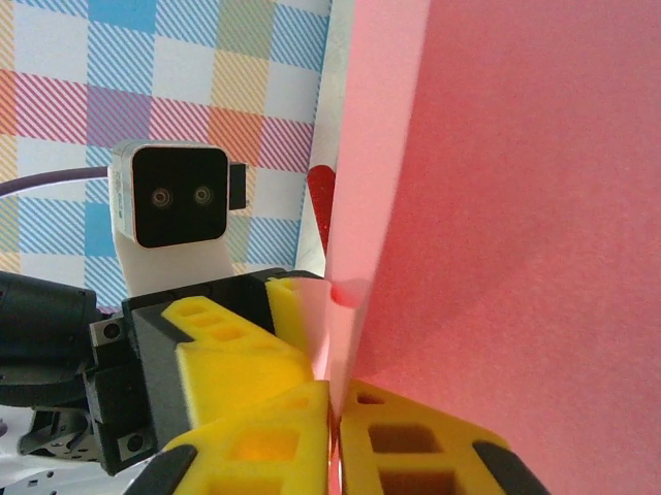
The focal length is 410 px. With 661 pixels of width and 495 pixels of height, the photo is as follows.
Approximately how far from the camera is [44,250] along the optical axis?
61.0 centimetres

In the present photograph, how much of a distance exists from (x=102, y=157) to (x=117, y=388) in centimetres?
56.1

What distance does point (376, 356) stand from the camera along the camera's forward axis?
0.142 m

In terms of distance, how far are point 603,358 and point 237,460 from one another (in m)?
0.132

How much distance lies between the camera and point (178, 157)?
0.169 meters

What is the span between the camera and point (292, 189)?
727 mm

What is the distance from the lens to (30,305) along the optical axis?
0.643 feet

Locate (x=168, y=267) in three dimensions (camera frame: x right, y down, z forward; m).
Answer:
(-0.070, 0.008, 0.180)

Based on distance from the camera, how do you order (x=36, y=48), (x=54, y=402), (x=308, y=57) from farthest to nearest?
(x=308, y=57), (x=36, y=48), (x=54, y=402)

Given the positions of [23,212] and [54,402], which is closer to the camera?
[54,402]

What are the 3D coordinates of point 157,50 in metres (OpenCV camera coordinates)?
(-0.252, -0.298, 0.602)

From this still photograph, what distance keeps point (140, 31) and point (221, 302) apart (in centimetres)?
57.8

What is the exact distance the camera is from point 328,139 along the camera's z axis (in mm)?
592

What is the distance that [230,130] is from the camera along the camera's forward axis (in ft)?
2.189

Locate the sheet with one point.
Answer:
(516,206)

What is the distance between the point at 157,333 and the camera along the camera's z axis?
0.411 feet

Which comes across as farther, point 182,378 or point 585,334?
point 585,334

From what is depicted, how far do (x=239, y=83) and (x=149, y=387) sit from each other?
609mm
